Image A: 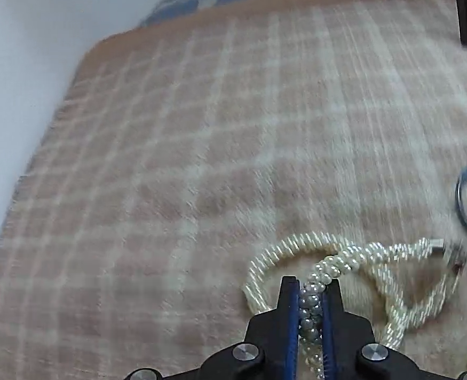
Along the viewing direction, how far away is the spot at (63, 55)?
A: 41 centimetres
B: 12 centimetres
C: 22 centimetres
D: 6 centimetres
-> A
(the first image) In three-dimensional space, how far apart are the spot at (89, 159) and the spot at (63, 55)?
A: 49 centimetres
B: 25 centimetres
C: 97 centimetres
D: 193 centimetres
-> B
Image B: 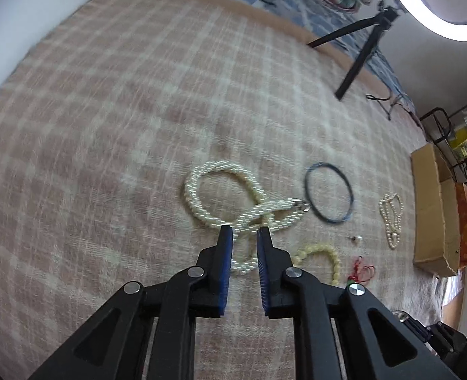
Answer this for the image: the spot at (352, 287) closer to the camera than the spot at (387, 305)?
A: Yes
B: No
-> A
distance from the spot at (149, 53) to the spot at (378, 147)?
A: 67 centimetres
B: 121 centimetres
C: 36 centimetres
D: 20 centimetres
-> C
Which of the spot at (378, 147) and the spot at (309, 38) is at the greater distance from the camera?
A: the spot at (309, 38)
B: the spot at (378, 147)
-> A
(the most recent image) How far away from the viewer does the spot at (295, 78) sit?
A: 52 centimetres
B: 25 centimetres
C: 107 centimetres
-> B
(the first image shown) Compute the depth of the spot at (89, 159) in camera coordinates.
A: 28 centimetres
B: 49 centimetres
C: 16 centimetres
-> A
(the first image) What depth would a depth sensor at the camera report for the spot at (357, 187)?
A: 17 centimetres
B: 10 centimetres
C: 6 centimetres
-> A
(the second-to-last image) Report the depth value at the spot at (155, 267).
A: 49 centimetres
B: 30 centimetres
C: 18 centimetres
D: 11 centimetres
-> C
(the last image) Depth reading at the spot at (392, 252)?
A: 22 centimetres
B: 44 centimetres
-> A
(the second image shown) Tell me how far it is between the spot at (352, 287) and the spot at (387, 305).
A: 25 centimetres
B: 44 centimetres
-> A
